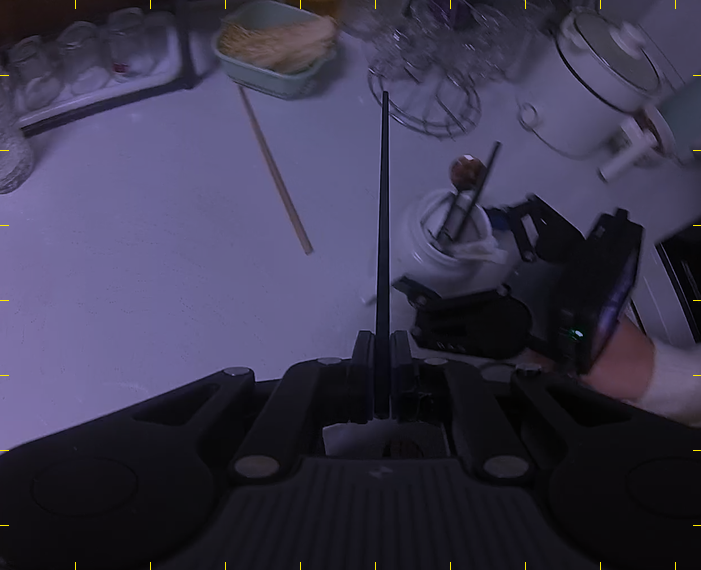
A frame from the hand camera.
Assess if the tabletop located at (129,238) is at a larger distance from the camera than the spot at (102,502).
Yes
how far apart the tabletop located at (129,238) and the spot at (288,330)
19.4 centimeters
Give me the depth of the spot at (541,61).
52.2 centimeters
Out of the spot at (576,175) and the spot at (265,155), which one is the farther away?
The spot at (576,175)
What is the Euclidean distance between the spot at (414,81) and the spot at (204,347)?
45.2 centimeters
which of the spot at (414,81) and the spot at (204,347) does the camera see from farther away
The spot at (414,81)
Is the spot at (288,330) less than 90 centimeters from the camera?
Yes
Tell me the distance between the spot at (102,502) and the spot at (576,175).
68.2 centimeters
